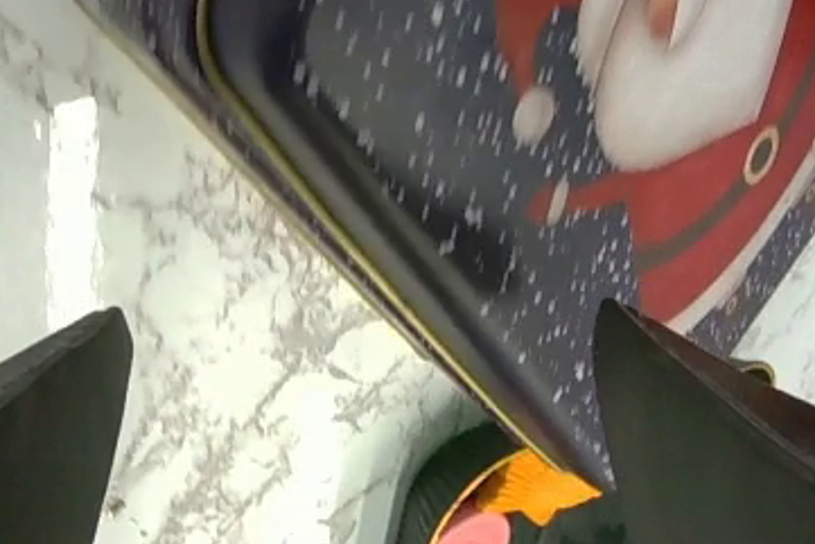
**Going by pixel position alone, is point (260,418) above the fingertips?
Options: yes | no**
no

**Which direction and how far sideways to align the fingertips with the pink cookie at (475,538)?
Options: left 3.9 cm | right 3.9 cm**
right 3.9 cm

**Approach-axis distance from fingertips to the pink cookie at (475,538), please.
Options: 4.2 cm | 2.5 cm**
2.5 cm

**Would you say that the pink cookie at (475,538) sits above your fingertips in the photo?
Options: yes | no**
no

